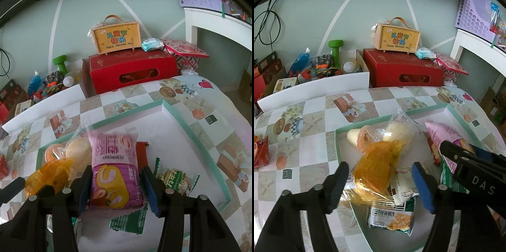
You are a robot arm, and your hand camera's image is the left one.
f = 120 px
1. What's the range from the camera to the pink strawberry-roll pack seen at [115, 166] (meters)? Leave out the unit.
0.090
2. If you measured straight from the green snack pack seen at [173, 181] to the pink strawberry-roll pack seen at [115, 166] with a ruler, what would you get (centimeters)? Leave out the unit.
9.7
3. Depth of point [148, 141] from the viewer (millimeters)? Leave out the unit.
213
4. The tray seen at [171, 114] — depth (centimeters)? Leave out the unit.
23.0
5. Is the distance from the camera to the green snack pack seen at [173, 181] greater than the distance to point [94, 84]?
Nope.
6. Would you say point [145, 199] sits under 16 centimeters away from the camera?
Yep.
